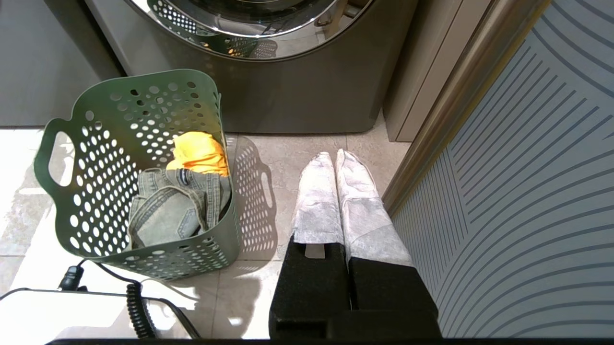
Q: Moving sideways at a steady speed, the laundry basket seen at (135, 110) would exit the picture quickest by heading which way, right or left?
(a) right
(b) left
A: (b) left
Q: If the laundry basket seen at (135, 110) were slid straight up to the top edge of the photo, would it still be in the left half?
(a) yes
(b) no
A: (a) yes
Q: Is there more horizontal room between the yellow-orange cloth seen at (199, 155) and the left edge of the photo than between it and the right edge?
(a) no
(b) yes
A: (a) no
